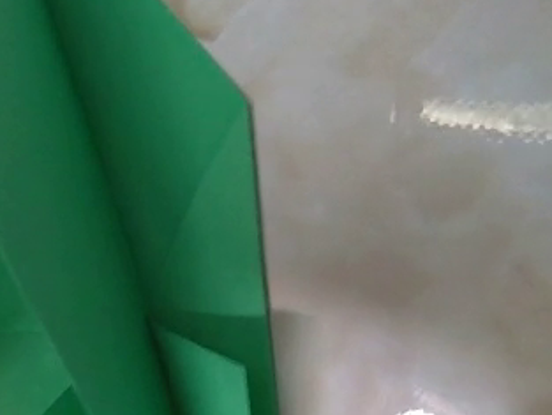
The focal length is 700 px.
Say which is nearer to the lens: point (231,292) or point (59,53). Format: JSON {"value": "point (231,292)"}
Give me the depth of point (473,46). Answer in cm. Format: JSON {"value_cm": 10.1}
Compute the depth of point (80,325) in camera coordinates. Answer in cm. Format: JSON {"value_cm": 12.5}
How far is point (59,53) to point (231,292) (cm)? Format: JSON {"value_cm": 7.2}
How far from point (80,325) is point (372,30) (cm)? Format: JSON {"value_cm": 7.2}
